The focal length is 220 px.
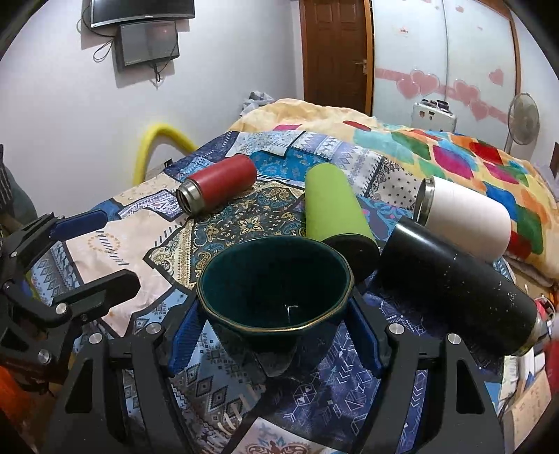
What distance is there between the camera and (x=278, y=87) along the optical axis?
79.74 inches

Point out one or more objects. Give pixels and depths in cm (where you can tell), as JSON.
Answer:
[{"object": "white flask", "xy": [465, 213]}, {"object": "green flask", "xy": [332, 206], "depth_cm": 19.7}, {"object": "black flask", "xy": [458, 283]}, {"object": "red flask", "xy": [220, 182], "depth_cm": 29.3}, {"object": "patterned quilt", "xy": [115, 244], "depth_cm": 25.5}]

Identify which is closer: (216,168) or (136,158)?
(216,168)

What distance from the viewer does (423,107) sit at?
1.123 m

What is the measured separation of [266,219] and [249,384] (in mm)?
202

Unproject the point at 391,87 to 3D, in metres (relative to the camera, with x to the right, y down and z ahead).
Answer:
(1.056, -1.293, 1.392)

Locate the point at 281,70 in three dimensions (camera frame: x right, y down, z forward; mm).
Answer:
(93, -1839, 1960)

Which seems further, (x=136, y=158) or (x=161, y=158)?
(x=161, y=158)

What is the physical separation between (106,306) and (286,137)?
0.587m

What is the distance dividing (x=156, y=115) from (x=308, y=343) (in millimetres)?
1413

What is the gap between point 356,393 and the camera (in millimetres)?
115

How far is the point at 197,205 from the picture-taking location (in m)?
0.276

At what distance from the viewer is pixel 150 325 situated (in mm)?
71

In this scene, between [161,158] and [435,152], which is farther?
[161,158]

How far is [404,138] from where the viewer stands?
549mm

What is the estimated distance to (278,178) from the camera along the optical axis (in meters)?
0.373

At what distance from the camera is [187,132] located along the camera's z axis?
1286 millimetres

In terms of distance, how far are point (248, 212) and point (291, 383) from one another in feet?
0.744
